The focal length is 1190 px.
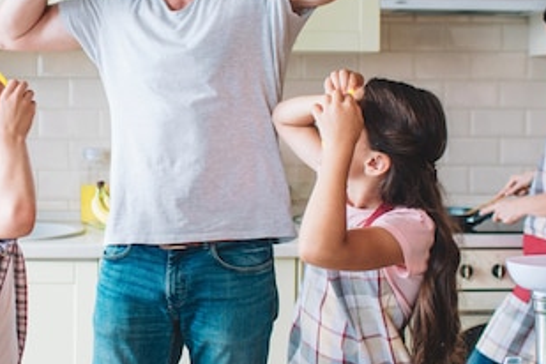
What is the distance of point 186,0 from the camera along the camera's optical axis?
2.51m

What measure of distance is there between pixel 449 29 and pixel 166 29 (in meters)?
2.15

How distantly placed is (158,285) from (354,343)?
448 millimetres

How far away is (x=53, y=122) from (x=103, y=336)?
198cm

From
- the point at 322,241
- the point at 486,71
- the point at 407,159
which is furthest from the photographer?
the point at 486,71

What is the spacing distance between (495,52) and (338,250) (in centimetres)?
263

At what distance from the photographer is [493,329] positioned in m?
3.52

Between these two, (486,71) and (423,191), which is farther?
(486,71)

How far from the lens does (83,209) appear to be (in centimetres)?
416

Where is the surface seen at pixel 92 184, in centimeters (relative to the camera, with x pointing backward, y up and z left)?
(-420, -1, 64)

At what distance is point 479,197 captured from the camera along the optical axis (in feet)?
14.6

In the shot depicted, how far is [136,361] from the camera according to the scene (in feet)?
7.79

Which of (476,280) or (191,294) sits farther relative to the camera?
(476,280)

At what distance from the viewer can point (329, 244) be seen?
1946mm

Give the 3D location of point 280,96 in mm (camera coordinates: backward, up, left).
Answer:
(-2543, 183, -15)

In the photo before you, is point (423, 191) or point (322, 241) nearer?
point (322, 241)

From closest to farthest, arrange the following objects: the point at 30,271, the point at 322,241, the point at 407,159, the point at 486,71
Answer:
1. the point at 322,241
2. the point at 407,159
3. the point at 30,271
4. the point at 486,71

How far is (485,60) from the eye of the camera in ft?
14.5

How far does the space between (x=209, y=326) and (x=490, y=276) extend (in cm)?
158

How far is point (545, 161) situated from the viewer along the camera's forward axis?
3.75 meters

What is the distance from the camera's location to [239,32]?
7.99 feet

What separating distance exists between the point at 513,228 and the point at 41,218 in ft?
5.35

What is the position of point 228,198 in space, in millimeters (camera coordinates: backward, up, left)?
(-2420, -34, 90)
